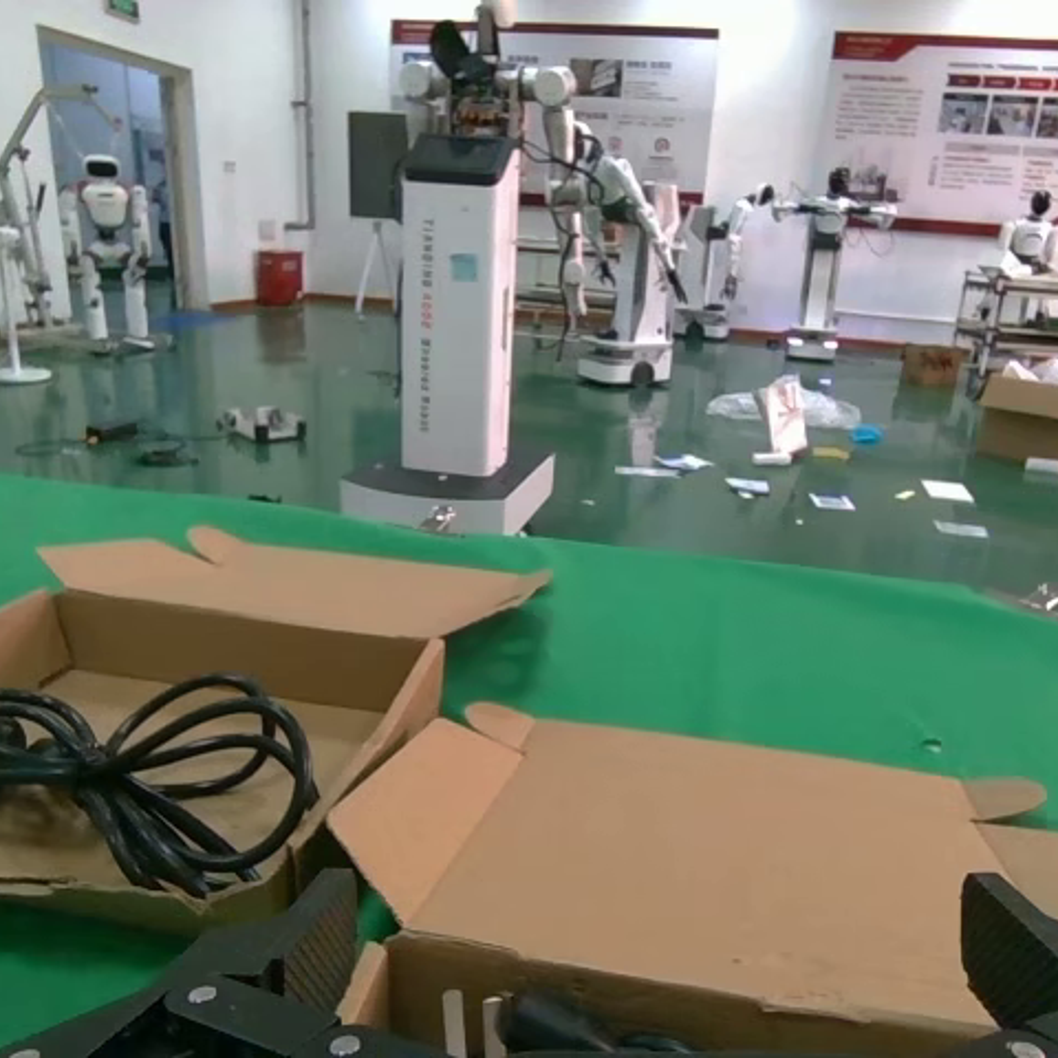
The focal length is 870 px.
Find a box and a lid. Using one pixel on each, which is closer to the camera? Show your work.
Box: at (336, 633), depth ≈ 50.7 cm
Lid: at (320, 589), depth ≈ 62.8 cm
Comparison: 50.7 < 62.8
Closer: box
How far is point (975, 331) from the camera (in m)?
5.918
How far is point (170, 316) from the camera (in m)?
6.467
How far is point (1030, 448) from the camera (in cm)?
442.6
